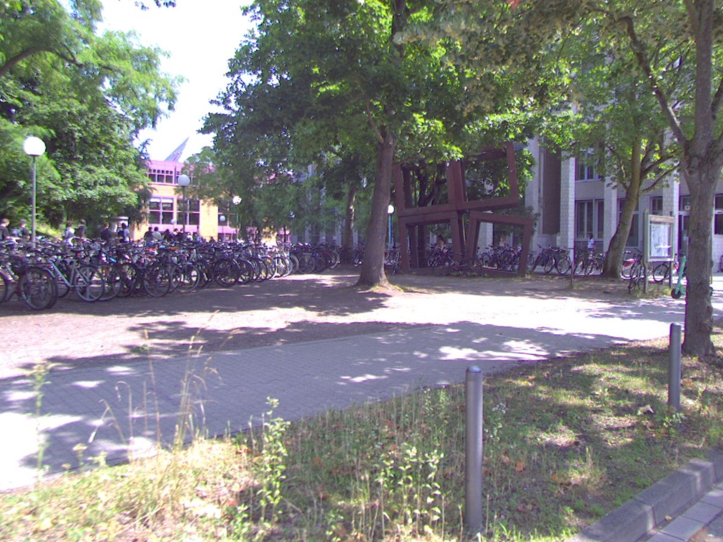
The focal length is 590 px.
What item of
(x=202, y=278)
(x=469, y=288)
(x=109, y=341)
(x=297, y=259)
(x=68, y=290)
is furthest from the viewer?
(x=297, y=259)

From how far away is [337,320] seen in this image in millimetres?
9619

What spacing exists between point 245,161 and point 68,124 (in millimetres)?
10551

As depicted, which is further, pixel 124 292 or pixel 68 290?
pixel 124 292

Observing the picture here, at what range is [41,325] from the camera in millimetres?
7938

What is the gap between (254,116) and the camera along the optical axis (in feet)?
41.5

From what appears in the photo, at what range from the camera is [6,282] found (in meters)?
9.69

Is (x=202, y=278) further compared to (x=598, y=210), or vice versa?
(x=598, y=210)

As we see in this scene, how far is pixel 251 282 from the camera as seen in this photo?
16482mm

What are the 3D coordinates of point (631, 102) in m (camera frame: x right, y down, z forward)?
(7.89, -4.75, 17.45)

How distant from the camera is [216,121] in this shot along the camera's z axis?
94.8 feet

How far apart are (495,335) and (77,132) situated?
30.0m

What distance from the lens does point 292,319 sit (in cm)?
959

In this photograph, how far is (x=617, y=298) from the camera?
1472 centimetres

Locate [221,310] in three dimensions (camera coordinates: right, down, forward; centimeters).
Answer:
(-239, 65, 999)

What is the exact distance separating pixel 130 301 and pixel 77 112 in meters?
26.4

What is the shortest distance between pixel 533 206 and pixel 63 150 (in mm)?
29799

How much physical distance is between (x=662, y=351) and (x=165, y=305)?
773 cm

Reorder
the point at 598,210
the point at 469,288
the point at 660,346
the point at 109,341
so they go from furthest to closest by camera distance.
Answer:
the point at 598,210
the point at 469,288
the point at 660,346
the point at 109,341

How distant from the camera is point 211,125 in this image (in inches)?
1161

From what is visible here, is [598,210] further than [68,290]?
Yes

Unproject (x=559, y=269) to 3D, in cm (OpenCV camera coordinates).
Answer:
(812, -9, 2476)

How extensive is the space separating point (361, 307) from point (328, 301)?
894 millimetres
